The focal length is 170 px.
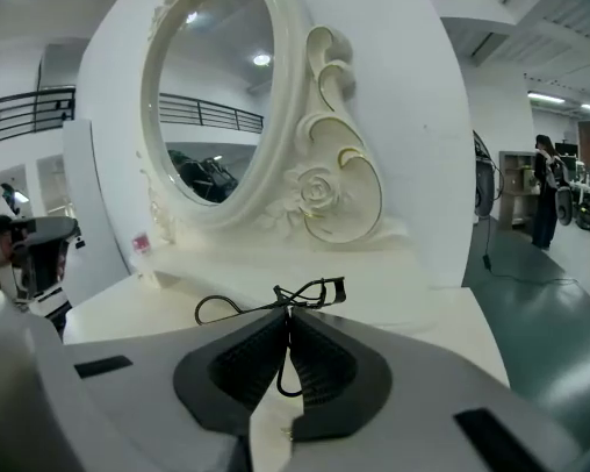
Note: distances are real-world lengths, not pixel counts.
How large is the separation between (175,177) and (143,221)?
0.32m

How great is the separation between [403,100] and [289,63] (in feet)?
0.53

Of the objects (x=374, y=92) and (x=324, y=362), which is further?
(x=374, y=92)

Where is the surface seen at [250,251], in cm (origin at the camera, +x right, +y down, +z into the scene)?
(-8.9, 3.2, 34.5)

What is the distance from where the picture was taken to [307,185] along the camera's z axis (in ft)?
0.75

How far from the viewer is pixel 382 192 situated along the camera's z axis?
0.20m

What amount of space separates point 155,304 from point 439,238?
592 mm

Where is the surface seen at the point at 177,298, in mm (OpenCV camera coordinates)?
(-282, 155, 367)

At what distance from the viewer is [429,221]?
0.22 m

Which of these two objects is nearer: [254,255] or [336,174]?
[336,174]

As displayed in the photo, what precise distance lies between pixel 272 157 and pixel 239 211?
0.384 feet

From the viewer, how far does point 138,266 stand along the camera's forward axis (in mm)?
405

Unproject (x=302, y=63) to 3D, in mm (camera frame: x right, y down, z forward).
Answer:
(12, -224, 167)

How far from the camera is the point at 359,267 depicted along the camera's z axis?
0.22 m

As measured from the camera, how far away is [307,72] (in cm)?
17.4

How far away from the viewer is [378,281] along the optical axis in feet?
0.63

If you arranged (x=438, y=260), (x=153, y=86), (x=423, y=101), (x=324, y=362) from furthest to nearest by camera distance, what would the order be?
(x=153, y=86), (x=438, y=260), (x=423, y=101), (x=324, y=362)

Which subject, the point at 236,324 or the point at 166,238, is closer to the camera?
the point at 236,324

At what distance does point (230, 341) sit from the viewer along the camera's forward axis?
66mm

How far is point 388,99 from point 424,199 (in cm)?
14.3

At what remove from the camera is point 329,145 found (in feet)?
0.69

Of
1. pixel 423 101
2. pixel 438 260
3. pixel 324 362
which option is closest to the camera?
pixel 324 362

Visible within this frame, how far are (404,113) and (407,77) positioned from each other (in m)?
0.05
